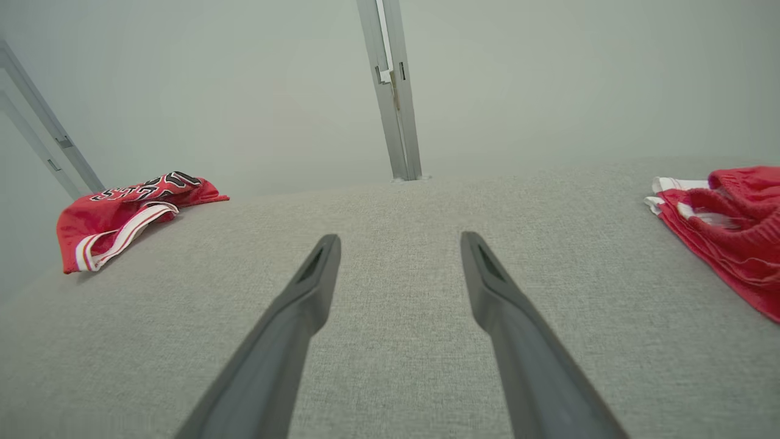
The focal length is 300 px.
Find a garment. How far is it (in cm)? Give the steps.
Pixel: (106, 217)
Edges: (60, 249), (193, 177)
Apparent size = √((193 − 60)² + (249 − 177)²) = 151 px
Physical size ≈ 21.5 cm
Depth = focal length × physical size / apparent size = 300 × 21.5 / 151 = 42.7 cm
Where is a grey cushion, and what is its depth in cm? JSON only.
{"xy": [120, 336], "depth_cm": 27.1}
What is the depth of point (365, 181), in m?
0.790
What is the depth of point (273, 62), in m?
0.663
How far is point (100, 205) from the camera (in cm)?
41.9
